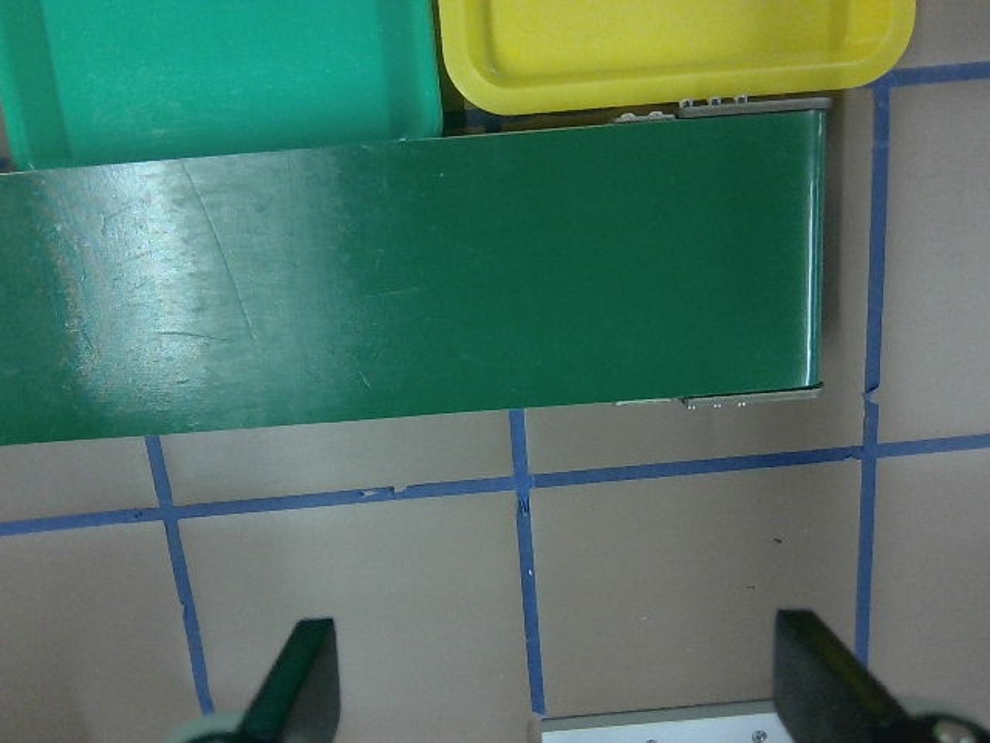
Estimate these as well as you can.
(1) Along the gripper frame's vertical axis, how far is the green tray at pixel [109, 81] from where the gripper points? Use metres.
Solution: 0.201 up
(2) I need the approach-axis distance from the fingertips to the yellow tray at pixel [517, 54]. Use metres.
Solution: 0.293
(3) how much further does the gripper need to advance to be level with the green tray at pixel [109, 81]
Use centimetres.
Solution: 29.2
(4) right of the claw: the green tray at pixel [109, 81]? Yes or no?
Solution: no
